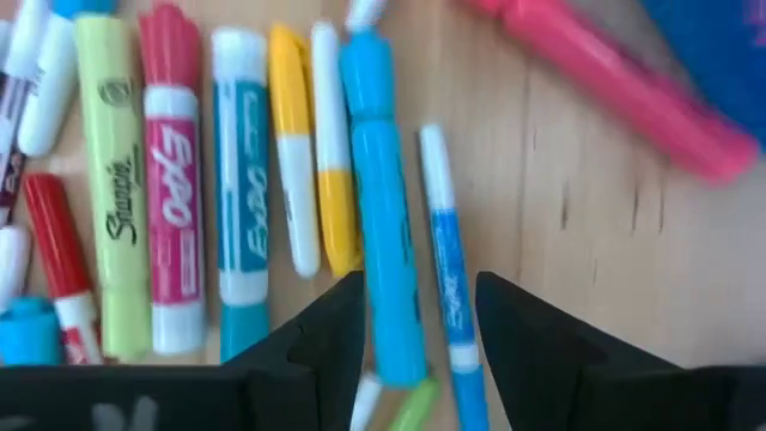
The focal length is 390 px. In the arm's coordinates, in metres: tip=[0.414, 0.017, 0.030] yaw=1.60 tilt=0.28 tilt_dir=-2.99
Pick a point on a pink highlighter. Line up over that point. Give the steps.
Pink highlighter: at (689, 132)
Going straight down, the gripper lands at: (416, 265)
Error right in the image ≈ 0.089 m
Error up in the image ≈ 0.045 m
Image right, in the arm's axes = (cos(yaw), sin(yaw)) = (cos(1.60), sin(1.60)) = (-0.029, 1.000)
Image up, in the arm's axes = (-sin(yaw), cos(yaw)) = (-1.000, -0.029)
Move = error right × image right + error up × image up = 0.089 × (-0.029, 1.000) + 0.045 × (-1.000, -0.029) = (-0.048, 0.088) m
Target = tip + move = (0.414, 0.017) + (-0.048, 0.088) = (0.366, 0.105) m
Length of the move = √((-0.048)² + 0.088²) = 0.100 m
Lined up to begin with (within 0.02 m)? 0.100 ≥ 0.02, so no
